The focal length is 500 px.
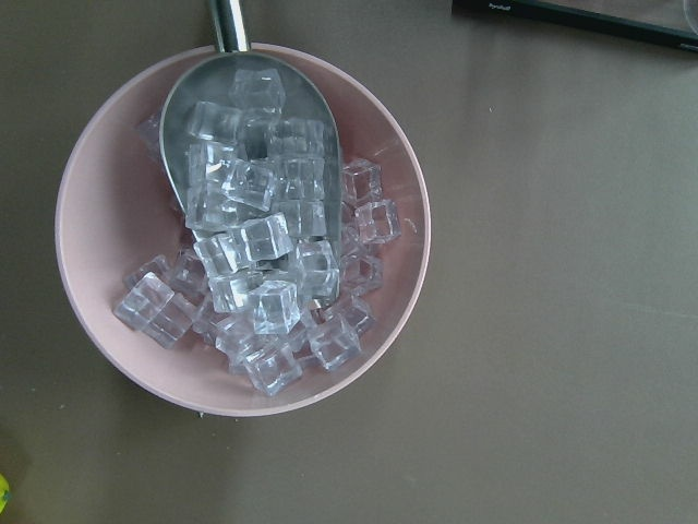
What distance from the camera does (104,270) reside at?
29.6cm

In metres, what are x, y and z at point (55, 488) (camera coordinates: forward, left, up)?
(0.357, 0.210, -0.162)

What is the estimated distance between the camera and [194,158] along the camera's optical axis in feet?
0.914

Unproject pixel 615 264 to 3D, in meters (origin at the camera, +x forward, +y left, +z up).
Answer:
(0.371, -0.195, -0.003)

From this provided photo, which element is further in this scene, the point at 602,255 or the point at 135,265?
the point at 602,255

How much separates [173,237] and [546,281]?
26.8 cm

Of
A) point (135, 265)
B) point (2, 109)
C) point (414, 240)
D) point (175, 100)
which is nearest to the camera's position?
point (175, 100)

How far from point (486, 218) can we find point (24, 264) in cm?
33.5

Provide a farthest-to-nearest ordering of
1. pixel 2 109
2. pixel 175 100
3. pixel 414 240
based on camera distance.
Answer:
pixel 2 109, pixel 414 240, pixel 175 100

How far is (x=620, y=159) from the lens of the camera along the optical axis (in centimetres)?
37.2

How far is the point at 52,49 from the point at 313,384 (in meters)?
0.307

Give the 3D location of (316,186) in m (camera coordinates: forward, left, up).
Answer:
(0.282, 0.019, 0.041)

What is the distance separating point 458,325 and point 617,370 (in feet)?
0.400

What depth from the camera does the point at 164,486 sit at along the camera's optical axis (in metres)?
0.360

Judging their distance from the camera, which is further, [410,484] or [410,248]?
[410,484]

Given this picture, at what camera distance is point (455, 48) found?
371 mm

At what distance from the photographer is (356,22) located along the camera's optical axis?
1.212 ft

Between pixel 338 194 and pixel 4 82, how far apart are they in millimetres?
271

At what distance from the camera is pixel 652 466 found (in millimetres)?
368

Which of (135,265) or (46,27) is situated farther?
(46,27)

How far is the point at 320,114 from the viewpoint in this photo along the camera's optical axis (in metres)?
0.276

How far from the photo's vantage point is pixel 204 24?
367 mm

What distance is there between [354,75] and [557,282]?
0.694 ft
